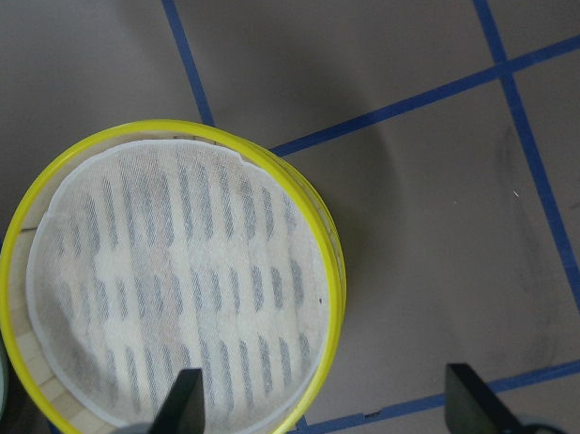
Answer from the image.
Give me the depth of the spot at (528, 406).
0.339 m
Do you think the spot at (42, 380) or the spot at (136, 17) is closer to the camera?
the spot at (42, 380)
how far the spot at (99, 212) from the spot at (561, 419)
0.380 m
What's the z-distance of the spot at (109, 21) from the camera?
0.398 m
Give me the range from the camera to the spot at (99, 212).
0.295 m
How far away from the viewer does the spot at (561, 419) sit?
0.335 m
